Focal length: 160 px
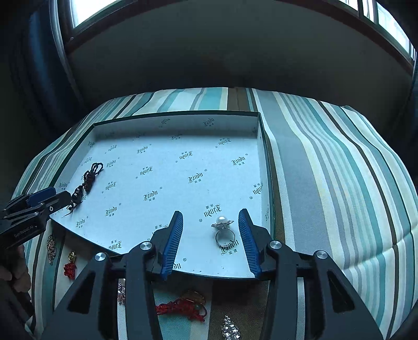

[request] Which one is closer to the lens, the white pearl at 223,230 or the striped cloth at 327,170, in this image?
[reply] white pearl
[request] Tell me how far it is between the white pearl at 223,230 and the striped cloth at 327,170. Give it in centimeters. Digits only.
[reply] 16.9
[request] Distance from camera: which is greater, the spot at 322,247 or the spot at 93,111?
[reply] spot at 93,111
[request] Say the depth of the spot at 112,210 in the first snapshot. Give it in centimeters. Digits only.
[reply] 17.2
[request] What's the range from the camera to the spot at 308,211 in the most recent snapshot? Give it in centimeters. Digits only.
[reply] 15.4
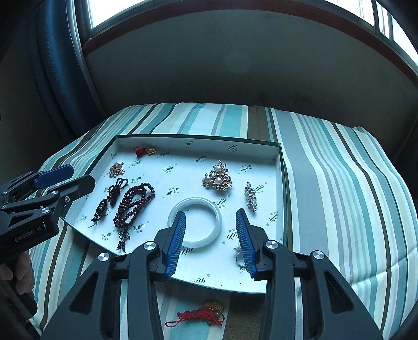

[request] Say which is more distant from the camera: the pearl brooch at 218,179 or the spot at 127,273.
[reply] pearl brooch at 218,179
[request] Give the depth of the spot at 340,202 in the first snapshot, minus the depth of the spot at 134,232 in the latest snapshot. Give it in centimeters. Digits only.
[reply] -4.2
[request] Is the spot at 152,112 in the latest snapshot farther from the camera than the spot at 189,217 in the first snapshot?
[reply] Yep.
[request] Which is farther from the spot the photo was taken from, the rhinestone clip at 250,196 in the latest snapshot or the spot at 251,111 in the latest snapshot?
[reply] spot at 251,111 in the latest snapshot
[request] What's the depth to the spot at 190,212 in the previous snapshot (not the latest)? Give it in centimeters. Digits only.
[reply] 16.7
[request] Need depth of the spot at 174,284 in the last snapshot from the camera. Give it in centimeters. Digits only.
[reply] 15.0
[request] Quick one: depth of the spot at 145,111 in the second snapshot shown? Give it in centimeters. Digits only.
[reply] 46.9
